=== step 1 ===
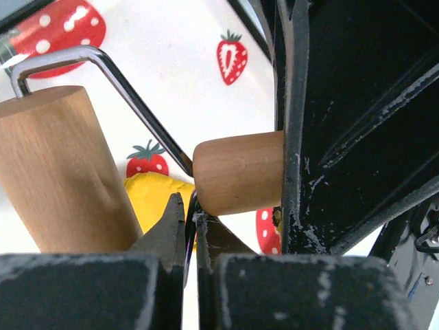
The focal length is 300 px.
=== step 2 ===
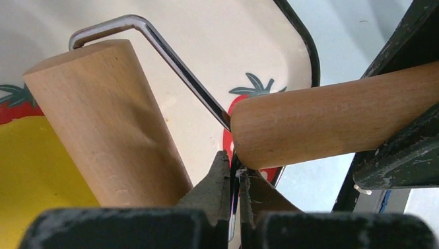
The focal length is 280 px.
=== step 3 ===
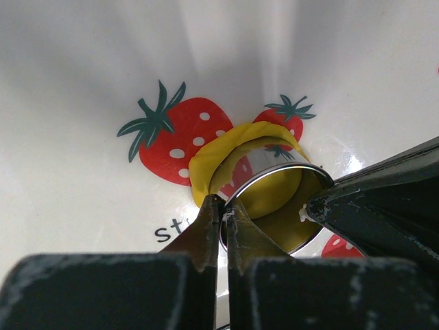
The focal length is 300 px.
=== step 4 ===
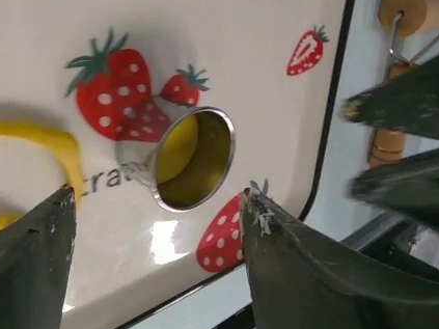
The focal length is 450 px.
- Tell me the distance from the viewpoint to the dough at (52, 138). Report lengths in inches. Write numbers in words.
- eight inches
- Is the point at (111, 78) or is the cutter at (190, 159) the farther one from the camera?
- the cutter at (190, 159)
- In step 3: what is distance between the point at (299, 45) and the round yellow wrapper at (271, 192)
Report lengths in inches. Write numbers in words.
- three inches
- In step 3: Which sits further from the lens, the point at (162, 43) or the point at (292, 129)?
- the point at (292, 129)
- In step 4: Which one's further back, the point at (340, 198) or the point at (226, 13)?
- the point at (340, 198)
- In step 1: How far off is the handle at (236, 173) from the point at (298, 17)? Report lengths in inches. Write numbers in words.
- two inches
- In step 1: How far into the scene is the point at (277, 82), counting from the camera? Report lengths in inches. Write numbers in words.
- five inches
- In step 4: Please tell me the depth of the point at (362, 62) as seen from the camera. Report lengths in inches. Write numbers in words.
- sixteen inches
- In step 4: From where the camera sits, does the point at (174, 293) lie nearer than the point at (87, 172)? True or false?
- false
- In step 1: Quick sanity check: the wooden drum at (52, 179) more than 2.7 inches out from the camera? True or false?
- true
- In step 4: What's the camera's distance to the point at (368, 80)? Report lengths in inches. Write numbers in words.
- seventeen inches
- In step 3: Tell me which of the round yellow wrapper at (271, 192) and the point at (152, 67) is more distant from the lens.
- the round yellow wrapper at (271, 192)
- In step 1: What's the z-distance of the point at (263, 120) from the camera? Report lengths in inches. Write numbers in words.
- eleven inches
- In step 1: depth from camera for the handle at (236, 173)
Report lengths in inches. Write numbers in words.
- four inches
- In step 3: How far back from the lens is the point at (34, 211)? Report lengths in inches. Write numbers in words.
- six inches
